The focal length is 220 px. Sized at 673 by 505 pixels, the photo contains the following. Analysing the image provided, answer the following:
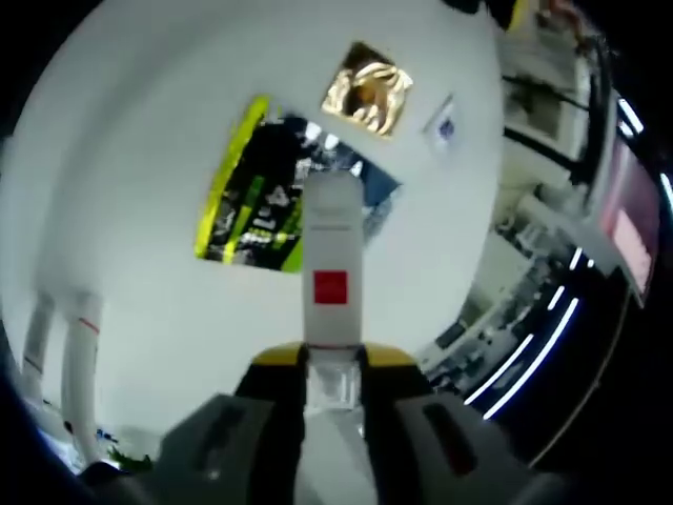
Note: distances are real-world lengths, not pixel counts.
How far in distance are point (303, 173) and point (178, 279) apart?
0.432 ft

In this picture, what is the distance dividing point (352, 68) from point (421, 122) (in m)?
0.083

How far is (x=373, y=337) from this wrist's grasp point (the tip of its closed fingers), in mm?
319

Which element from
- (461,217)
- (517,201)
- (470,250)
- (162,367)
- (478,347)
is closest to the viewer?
(162,367)

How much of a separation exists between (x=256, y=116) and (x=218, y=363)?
290mm

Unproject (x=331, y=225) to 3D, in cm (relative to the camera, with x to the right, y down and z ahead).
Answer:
(-0.1, -1.1, 9.8)

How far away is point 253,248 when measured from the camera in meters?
0.163

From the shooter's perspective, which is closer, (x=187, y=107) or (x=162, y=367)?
(x=187, y=107)

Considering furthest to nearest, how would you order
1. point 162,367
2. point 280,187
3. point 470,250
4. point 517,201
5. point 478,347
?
point 478,347
point 517,201
point 470,250
point 162,367
point 280,187

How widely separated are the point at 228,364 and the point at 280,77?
0.324 m

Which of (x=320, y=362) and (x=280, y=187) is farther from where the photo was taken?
(x=280, y=187)

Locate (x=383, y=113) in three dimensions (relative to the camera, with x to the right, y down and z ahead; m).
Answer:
(0.038, -0.105, 0.143)

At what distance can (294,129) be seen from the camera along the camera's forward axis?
0.409ft

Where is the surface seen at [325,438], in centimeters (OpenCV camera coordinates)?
(-10.0, 214.9, 182.1)

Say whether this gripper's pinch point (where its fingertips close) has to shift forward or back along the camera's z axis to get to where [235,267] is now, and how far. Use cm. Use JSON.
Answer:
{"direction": "forward", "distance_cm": 4.2}

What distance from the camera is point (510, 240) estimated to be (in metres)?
2.283

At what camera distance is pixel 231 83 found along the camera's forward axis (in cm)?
9.0

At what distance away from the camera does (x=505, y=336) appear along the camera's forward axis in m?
3.553

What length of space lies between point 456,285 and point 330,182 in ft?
1.692

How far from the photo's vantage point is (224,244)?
14.8 cm

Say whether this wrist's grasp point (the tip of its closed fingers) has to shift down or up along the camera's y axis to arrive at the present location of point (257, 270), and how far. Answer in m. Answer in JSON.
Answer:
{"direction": "up", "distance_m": 0.037}

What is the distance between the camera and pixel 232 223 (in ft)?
0.467

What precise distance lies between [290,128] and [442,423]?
16.2 cm

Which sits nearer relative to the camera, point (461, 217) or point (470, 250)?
point (461, 217)

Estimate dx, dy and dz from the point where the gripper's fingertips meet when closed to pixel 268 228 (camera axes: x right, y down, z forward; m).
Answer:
(-0.060, -0.071, 0.031)

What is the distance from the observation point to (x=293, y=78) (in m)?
0.104

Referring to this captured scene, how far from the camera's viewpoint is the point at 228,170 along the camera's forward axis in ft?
0.397
